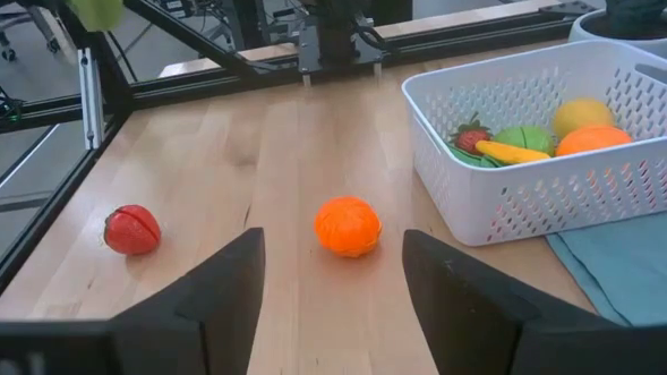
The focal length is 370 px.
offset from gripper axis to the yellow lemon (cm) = 23.8 to the right and 0.4 up
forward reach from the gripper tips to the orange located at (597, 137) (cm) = 18.4
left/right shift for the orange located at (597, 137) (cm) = 21.8 to the right
